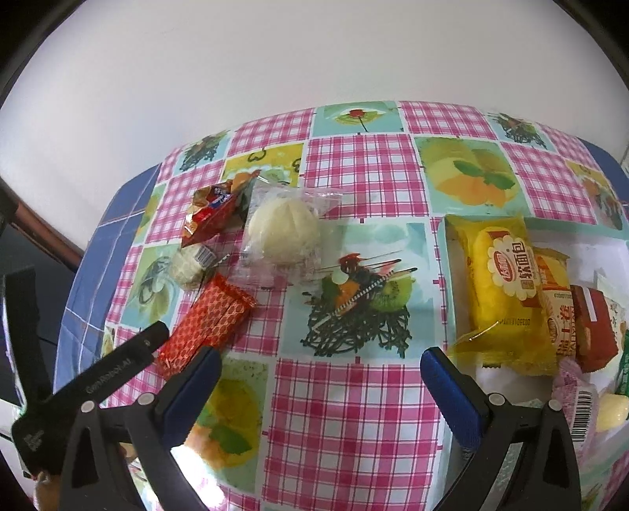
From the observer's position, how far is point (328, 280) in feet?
0.641

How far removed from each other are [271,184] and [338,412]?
7.53 inches

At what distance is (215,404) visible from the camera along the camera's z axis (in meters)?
0.171

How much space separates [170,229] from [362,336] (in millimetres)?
279

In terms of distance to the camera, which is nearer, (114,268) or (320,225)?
(320,225)

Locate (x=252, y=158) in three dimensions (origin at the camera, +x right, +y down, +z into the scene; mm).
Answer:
(-87, -154, 280)

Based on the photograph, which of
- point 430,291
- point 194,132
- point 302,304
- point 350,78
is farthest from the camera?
point 194,132

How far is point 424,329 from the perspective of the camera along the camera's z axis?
0.159 metres

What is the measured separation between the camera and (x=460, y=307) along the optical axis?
0.129 meters

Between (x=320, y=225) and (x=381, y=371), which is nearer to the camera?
(x=381, y=371)

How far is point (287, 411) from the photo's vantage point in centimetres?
15.7

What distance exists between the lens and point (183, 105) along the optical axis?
0.958 feet

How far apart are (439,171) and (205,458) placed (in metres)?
0.349

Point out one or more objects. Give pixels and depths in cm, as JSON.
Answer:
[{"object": "red patterned packet", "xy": [208, 318], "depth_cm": 19.3}, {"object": "red foil packet", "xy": [212, 214], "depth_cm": 20.2}, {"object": "yellow bread pack", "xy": [503, 283], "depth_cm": 9.9}, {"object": "white tray", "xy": [452, 251], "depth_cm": 14.5}]

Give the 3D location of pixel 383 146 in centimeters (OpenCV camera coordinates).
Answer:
(7.3, -14.6, 23.7)

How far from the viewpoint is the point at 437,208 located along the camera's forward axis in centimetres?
19.4

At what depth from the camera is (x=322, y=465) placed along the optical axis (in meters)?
0.133

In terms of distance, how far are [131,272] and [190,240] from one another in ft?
0.553
